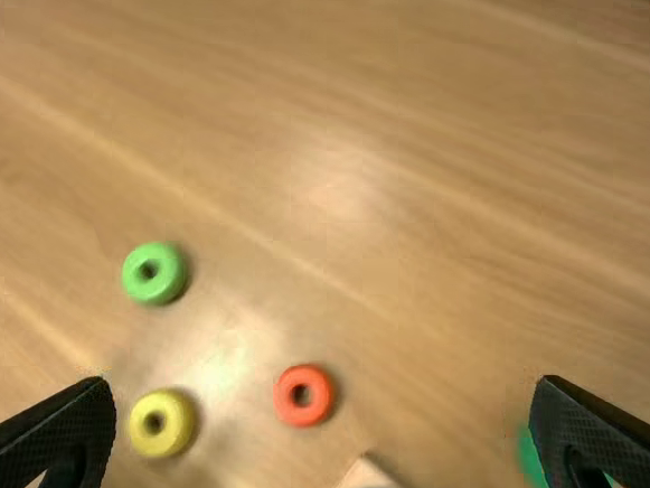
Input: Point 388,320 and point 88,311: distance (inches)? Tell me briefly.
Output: My estimate is 9.9 inches.
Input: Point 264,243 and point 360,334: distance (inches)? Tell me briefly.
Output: My estimate is 4.2 inches.
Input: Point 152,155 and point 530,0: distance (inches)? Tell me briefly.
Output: My estimate is 14.4 inches.
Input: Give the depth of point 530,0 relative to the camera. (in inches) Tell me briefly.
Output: Roughly 14.9 inches.
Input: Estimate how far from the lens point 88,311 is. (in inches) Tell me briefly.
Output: About 14.4 inches from the camera.
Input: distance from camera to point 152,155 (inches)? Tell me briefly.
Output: The depth is 15.7 inches.
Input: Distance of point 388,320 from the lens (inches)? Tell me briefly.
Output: Maybe 12.9 inches.
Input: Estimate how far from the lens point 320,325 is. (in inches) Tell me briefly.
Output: Point 320,325 sits about 13.2 inches away.
